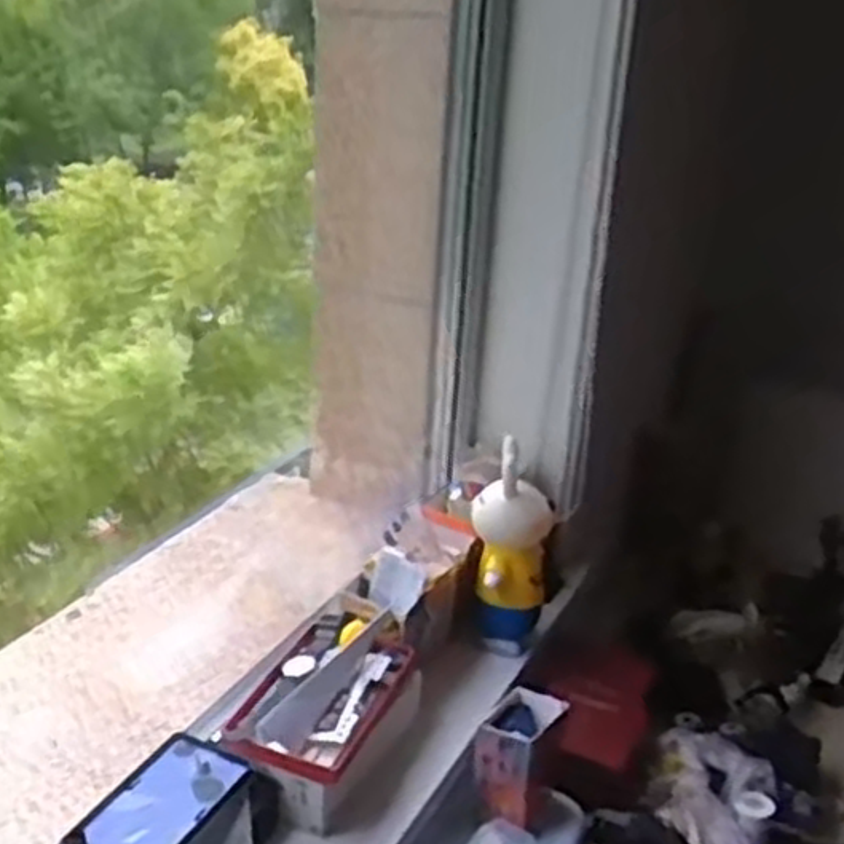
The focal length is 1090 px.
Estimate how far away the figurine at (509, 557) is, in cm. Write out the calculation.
Edge pixels: (513, 437), (513, 655)
True span ≈ 22.1 cm
Span in the image = 655 - 437 = 218 px
Distance from the camera = focal length × true span / span in the image = 1090 × 22.1 / 218 = 110.5 cm
